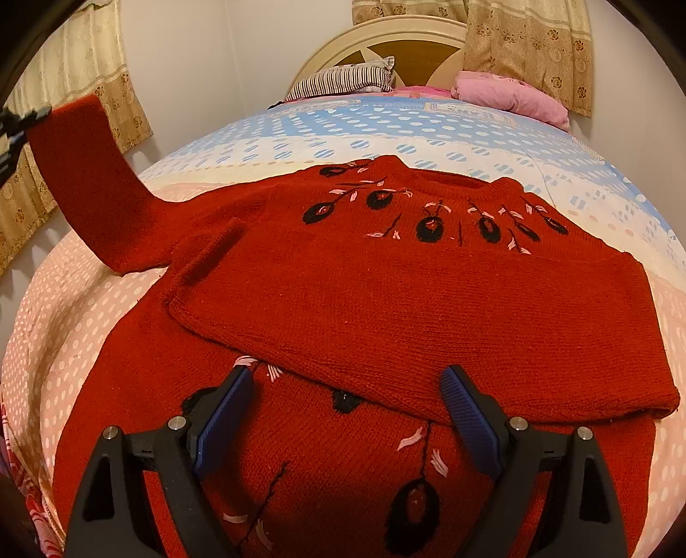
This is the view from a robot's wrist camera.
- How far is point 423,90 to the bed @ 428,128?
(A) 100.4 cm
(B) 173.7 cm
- A
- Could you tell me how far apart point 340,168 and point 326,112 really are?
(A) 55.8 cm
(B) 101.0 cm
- A
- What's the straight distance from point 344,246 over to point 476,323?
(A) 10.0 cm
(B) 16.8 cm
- A
